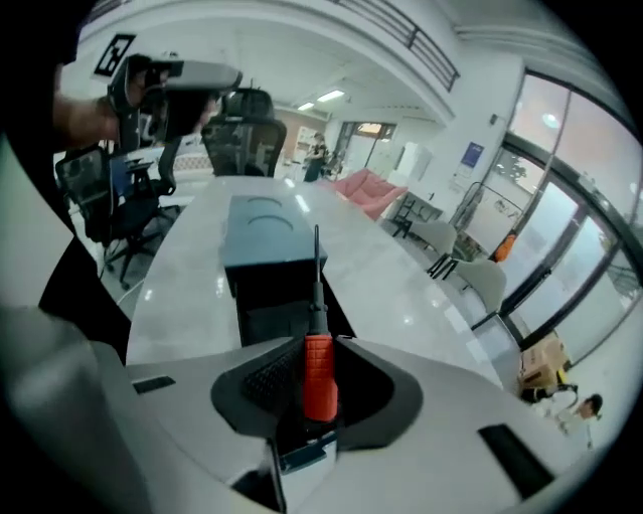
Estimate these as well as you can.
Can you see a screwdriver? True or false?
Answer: True.
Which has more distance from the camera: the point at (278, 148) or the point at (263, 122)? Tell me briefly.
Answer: Farther: the point at (278, 148)
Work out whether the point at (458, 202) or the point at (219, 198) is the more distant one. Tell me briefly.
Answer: the point at (458, 202)
